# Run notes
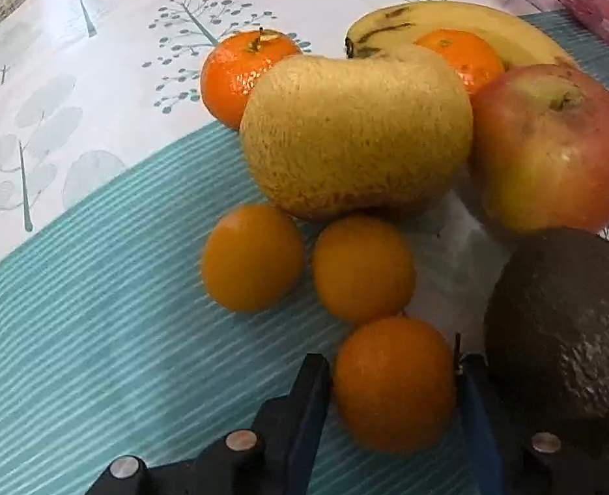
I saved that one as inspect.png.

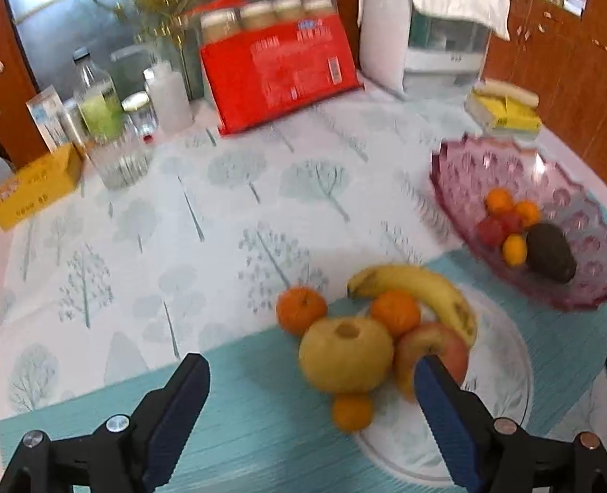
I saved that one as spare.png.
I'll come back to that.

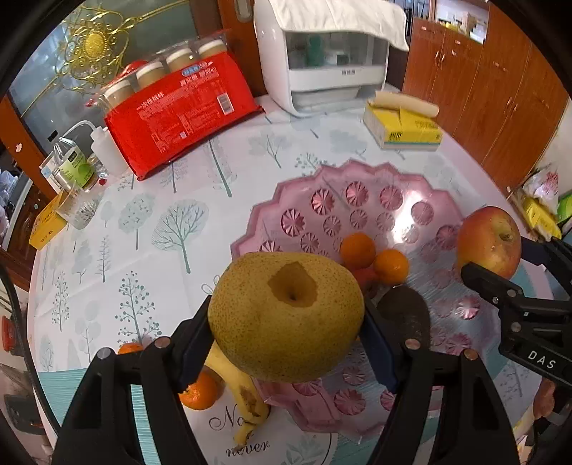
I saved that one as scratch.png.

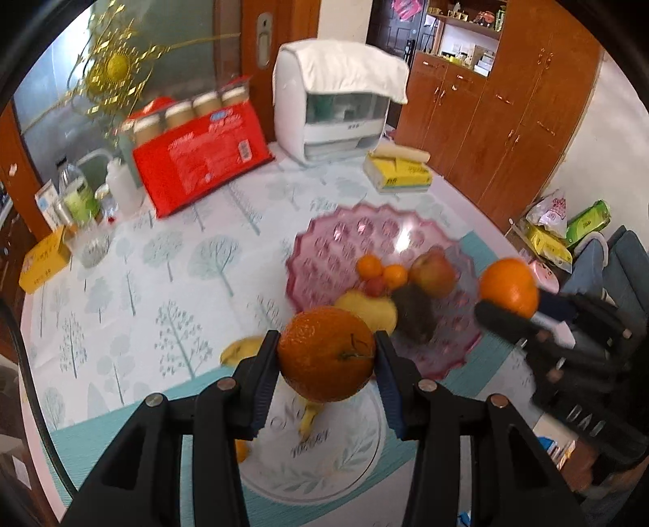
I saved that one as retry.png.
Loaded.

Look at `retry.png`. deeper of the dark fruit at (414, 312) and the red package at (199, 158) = red package
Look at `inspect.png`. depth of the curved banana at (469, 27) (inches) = 6.2
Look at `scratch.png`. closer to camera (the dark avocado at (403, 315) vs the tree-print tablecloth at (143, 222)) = dark avocado
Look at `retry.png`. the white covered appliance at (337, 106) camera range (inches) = 17.6
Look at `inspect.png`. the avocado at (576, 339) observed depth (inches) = 3.1
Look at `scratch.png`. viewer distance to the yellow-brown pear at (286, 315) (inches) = 3.1
